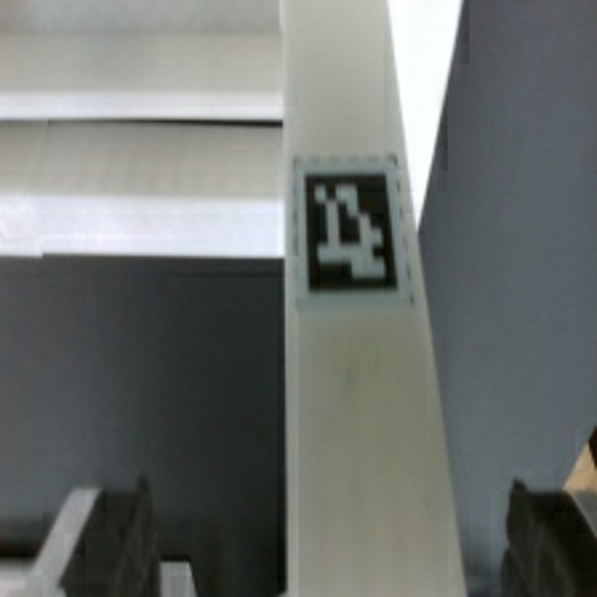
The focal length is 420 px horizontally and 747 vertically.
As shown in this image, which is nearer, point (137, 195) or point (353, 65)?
point (353, 65)

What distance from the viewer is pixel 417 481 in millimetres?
82

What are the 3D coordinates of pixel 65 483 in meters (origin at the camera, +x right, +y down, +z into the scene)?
(-0.191, 0.086, 0.340)

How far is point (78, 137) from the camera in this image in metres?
0.19

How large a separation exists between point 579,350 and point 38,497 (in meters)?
0.41

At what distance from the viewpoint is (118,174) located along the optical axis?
0.605 feet

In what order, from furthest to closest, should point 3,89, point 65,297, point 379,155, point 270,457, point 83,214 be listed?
point 270,457
point 65,297
point 83,214
point 3,89
point 379,155

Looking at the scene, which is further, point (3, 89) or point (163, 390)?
point (163, 390)

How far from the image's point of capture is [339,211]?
0.335ft

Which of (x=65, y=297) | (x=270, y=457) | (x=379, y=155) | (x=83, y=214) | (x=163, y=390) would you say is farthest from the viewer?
(x=270, y=457)

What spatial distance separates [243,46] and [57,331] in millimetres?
171

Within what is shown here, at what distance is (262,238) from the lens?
0.19m

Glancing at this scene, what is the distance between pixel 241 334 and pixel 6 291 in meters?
0.14

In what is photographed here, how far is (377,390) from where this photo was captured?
88 millimetres

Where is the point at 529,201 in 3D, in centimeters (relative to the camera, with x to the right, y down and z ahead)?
(12.0, -2.8, 22.4)

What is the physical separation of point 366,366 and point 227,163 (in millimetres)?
118

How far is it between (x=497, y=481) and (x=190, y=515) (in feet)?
0.86

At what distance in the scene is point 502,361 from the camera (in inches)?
11.16

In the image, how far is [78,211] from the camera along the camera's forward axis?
0.598 feet

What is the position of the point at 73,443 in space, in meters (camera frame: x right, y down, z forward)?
(-0.172, 0.063, 0.317)

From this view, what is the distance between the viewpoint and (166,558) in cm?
40.5

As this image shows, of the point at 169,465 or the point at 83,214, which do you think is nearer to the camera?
the point at 83,214

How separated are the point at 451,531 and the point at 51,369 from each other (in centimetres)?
27.6
